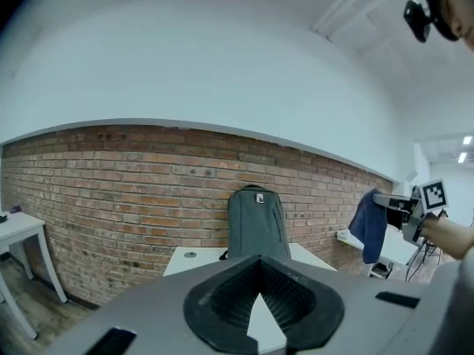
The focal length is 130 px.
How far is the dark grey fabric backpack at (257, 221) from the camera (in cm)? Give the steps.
True size: about 26.4 cm
Opposite edges: (229, 221), (283, 221)
Size in the image = 283 - 229 = 54 px
Depth = focal length * true size / size in the image = 130 * 26.4 / 54 = 63.6 cm
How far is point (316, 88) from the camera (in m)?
0.71
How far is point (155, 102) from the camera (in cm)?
46.0
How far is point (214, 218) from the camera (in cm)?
73.5
